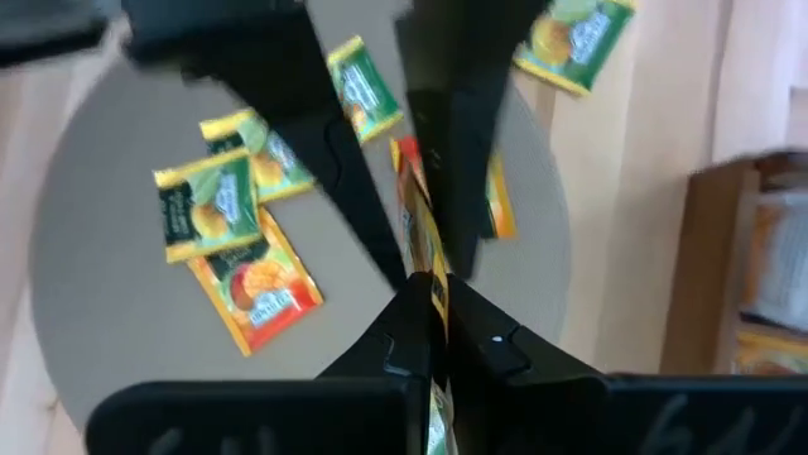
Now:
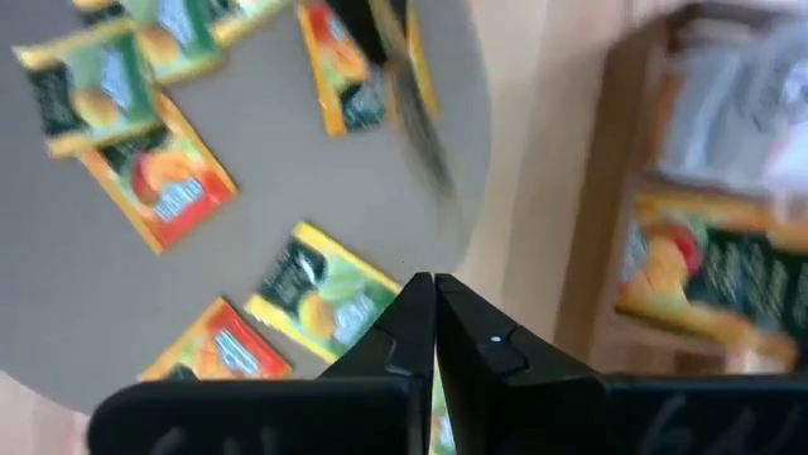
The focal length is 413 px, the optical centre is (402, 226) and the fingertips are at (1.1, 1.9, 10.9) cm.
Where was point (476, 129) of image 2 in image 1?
[554, 259]
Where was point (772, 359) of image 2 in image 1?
out of view
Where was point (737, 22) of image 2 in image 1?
out of view
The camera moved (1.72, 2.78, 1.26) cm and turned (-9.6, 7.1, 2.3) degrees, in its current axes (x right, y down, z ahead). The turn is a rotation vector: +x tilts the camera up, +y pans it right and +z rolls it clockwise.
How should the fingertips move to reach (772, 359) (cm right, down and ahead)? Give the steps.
In image 1: out of view, so can't triangulate
Estimated depth ≈ 18.8 cm
Right of the camera ≈ 17.1 cm
Down from the camera ≈ 6.1 cm
Offset = (right, down, depth) − fingertips = (17.1, 6.1, 18.8) − (1.1, 1.9, 10.9) = (16.0, 4.2, 7.9) cm
Between the fingers? no
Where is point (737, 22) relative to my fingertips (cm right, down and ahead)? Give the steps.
In image 1: out of view, so can't triangulate
Estimated depth ≈ 18.0 cm
Right of the camera ≈ 14.8 cm
Down from the camera ≈ -9.0 cm
Offset = (right, down, depth) − fingertips = (14.8, -9.0, 18.0) − (1.1, 1.9, 10.9) = (13.7, -10.9, 7.1) cm
Between the fingers? no
